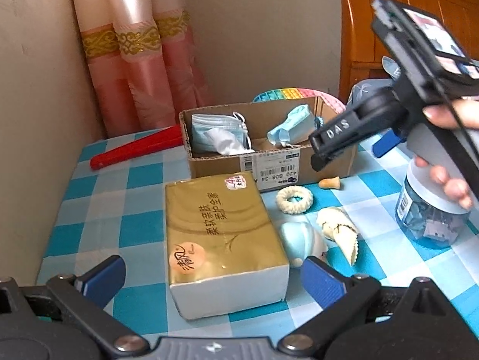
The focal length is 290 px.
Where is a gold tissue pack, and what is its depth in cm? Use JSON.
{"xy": [228, 263], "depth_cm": 21.6}
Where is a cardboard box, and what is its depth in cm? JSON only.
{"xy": [271, 162], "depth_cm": 33.7}
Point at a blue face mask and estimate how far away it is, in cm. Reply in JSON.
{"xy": [298, 124], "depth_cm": 40.0}
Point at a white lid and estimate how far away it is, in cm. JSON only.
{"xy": [431, 192], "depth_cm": 23.3}
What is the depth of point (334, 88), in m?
1.254
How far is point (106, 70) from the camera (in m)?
0.579
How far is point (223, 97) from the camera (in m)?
1.218
